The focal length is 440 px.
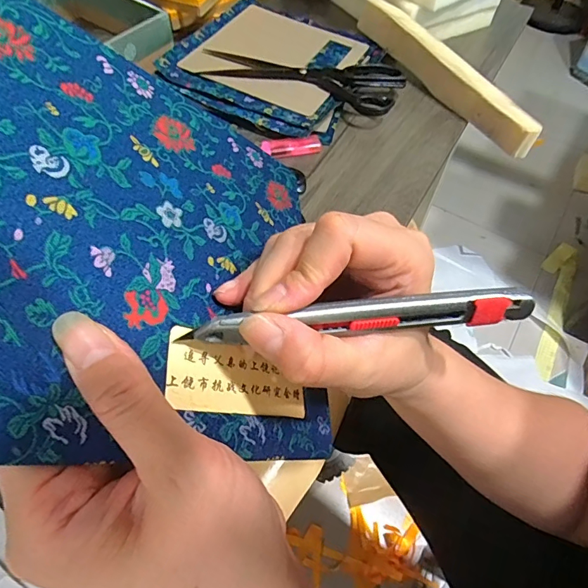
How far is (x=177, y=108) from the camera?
224 millimetres

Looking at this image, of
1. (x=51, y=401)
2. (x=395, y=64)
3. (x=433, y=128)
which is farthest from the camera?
(x=395, y=64)

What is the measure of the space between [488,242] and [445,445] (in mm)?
1248

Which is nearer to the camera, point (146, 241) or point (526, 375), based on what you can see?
point (146, 241)

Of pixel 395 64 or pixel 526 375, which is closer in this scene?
pixel 395 64

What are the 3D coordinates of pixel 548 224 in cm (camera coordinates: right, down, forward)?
(87.1, -23.8, 151.7)

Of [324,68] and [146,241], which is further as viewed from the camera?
[324,68]

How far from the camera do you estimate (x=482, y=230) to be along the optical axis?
1.407 meters

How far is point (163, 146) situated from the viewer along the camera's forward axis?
0.675ft

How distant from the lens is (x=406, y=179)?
46.9 cm

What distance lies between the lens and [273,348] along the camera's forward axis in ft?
0.545

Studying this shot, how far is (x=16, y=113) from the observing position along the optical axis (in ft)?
0.518

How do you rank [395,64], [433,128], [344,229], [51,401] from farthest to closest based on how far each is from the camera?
[395,64] → [433,128] → [344,229] → [51,401]

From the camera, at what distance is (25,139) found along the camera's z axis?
15.7 centimetres

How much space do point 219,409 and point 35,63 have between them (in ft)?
0.504

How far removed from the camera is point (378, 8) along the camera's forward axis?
56.5cm

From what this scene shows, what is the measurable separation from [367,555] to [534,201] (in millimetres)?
1263

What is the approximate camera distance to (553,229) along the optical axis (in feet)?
4.968

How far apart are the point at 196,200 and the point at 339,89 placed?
1.227ft

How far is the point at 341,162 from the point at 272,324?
0.349 metres

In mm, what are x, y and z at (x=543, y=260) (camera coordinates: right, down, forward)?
(772, -103, 1369)

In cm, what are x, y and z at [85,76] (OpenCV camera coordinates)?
(-8.8, -9.2, 18.7)

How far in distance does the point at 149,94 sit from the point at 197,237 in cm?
7.6
